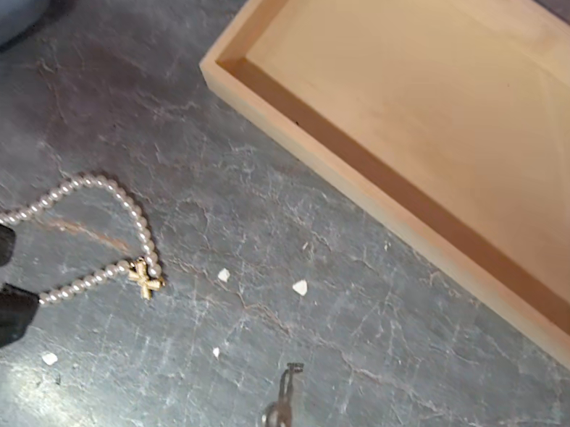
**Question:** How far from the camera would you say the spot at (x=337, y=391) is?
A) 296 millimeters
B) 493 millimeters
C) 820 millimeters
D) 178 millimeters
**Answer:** A)

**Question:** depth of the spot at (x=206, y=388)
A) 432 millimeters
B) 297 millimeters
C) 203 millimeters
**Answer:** B)

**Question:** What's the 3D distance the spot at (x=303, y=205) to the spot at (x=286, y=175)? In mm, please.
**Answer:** 21 millimeters

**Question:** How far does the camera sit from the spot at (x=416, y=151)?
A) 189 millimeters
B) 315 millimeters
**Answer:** B)

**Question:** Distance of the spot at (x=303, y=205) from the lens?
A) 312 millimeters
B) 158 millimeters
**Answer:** A)

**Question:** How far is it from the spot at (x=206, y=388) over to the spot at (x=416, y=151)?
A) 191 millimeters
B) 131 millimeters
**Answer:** A)

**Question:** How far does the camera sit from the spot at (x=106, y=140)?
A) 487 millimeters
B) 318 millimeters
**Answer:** B)

